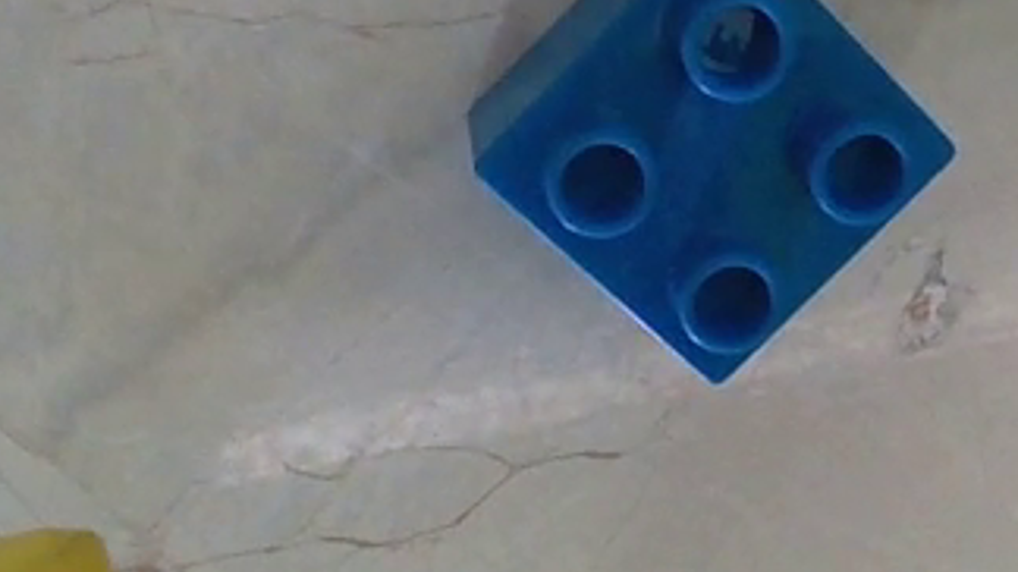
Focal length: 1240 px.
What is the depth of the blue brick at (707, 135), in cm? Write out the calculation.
Real span ≈ 3.1 cm
Opposite edges: (577, 266), (830, 13)
Span in pixels = √((830 − 577)² + (266 − 13)²) = 358 px
Distance = focal length × real span / span in pixels = 1240 × 3.1 / 358 = 10.7 cm
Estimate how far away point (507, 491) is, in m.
0.14
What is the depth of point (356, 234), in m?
0.12
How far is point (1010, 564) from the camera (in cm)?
14.7
